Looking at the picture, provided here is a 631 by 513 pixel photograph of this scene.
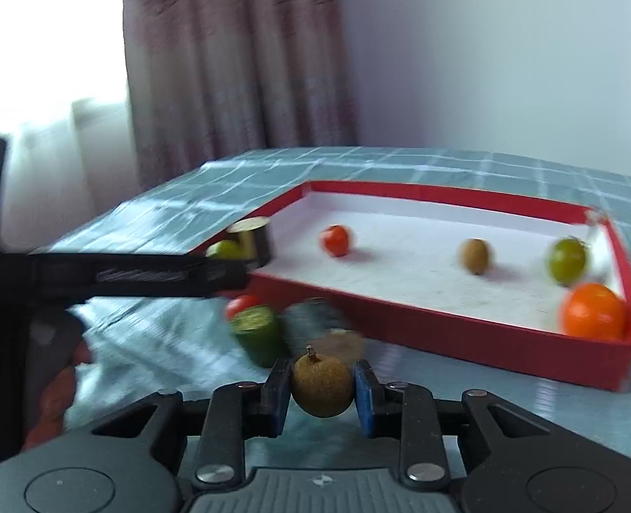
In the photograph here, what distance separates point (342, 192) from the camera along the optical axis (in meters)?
0.388

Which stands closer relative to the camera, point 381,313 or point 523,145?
point 381,313

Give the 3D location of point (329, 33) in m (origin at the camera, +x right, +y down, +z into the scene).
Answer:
(0.049, -0.886, 1.223)

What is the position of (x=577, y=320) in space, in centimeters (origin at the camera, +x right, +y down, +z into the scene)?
(14.8, 3.3, 16.1)

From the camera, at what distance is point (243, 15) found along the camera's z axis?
3.150ft

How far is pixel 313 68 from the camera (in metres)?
1.226

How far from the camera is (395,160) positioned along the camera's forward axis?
581 millimetres

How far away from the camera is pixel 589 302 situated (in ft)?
0.521

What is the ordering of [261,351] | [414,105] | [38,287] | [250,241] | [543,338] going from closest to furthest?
[38,287] < [543,338] < [261,351] < [250,241] < [414,105]

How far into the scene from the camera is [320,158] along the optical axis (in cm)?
66.5

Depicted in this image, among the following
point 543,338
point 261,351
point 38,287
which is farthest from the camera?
point 261,351

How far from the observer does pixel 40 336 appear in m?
0.137

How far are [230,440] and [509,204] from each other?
0.319 metres

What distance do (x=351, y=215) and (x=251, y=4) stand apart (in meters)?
0.992

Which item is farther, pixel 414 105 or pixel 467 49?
pixel 414 105

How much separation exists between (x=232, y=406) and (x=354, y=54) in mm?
1444

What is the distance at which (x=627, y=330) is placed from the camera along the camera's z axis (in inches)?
5.62

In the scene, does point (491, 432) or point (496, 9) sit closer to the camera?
point (491, 432)

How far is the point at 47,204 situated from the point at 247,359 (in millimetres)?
948

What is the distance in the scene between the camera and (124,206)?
59.2cm

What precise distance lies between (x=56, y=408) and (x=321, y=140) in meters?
1.333

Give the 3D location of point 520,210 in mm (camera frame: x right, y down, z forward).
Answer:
(190, -46, 294)

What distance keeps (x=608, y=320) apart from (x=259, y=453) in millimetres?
197
